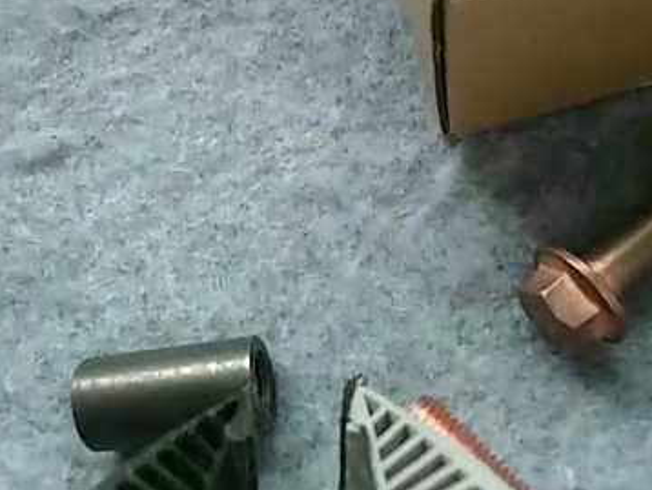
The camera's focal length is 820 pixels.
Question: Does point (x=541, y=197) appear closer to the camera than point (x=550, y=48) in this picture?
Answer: no

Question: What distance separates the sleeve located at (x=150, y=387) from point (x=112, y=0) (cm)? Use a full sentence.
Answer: The real-world distance between the sleeve located at (x=150, y=387) and point (x=112, y=0) is approximately 9.5 centimetres.

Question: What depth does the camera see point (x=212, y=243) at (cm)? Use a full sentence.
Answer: Point (x=212, y=243) lies at roughly 16.7 centimetres from the camera.

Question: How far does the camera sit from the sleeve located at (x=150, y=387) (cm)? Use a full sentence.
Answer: The distance between the lens and the sleeve located at (x=150, y=387) is 14.3 centimetres.

